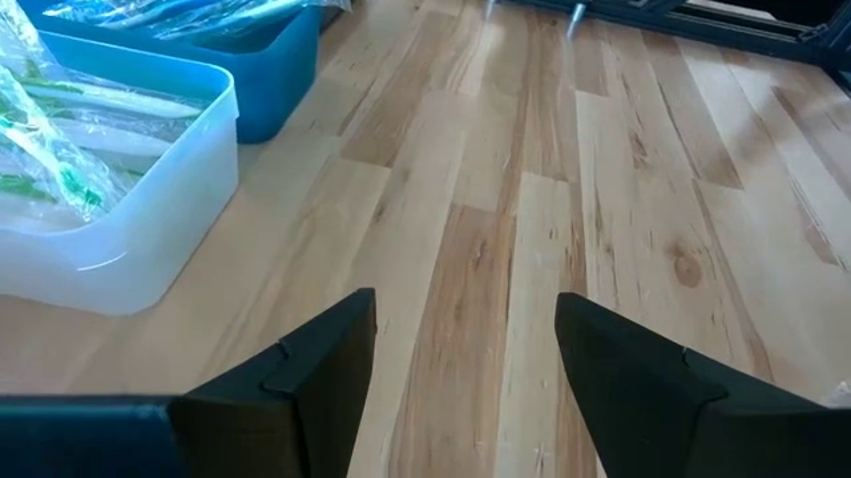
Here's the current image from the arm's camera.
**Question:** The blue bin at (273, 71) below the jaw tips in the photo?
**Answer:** no

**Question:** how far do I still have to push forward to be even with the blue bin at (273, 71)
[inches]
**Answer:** 7.2

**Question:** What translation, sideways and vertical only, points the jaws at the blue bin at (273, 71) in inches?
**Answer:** 4.1 left and 2.6 up

